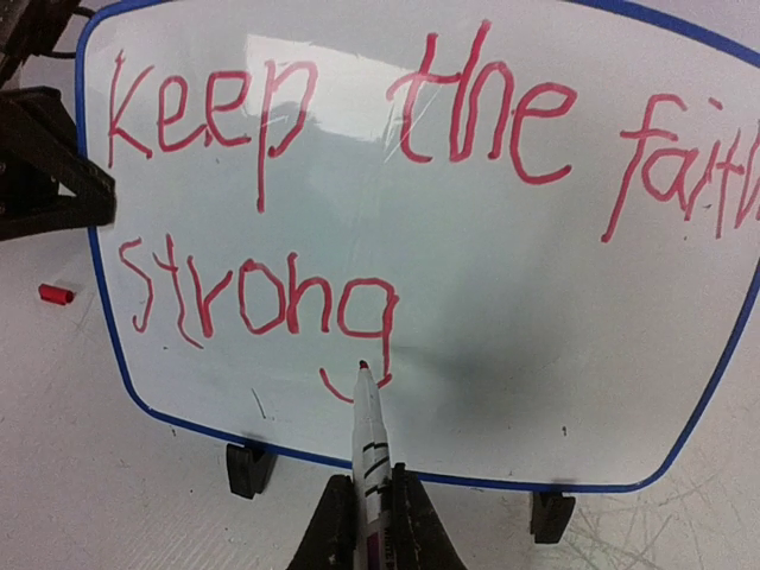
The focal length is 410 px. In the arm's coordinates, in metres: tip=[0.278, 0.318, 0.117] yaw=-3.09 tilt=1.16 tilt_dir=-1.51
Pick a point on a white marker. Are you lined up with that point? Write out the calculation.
White marker: at (369, 429)
Where the gripper would land if lowered straight down: (379, 494)
Gap right in the picture ~ -0.003 m
Gap up in the picture ~ 0.019 m
Picture right, in the arm's axes = (cos(yaw), sin(yaw)) = (cos(-3.09), sin(-3.09)) = (-0.999, -0.052)
Picture up, in the arm's axes = (-sin(yaw), cos(yaw)) = (0.052, -0.999)
Move = gap right * picture right + gap up * picture up = -0.003 * (-0.999, -0.052) + 0.019 * (0.052, -0.999) = (0.004, -0.019) m
Goal = tip + move = (0.278, 0.318) + (0.004, -0.019) = (0.282, 0.299) m
Distance to move = sqrt(0.004**2 + (-0.019)**2) = 0.019 m
Lined up (within 0.02 m)? 0.019 < 0.02, so yes
